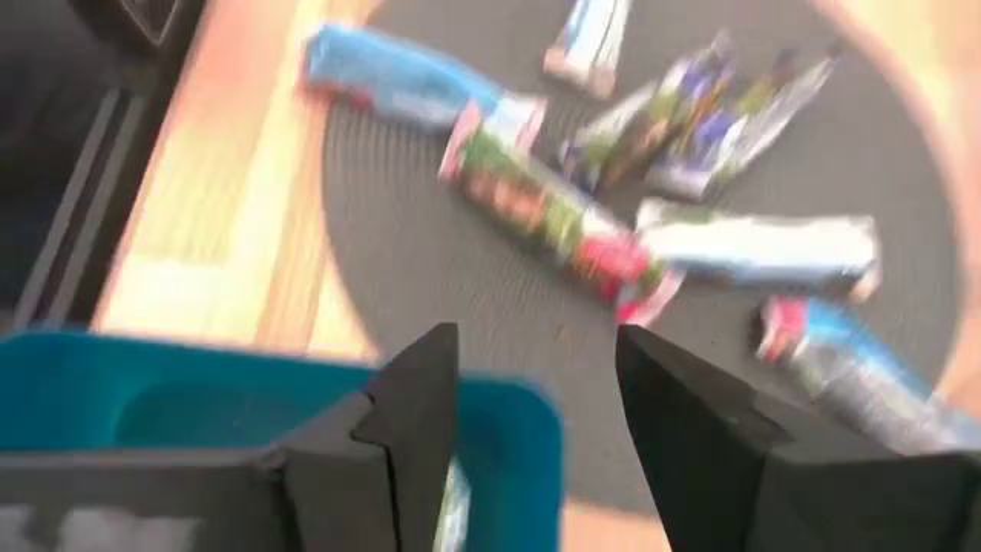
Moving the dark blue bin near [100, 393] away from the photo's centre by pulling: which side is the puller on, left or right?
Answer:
left
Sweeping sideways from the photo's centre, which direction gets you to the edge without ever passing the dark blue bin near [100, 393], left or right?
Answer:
right
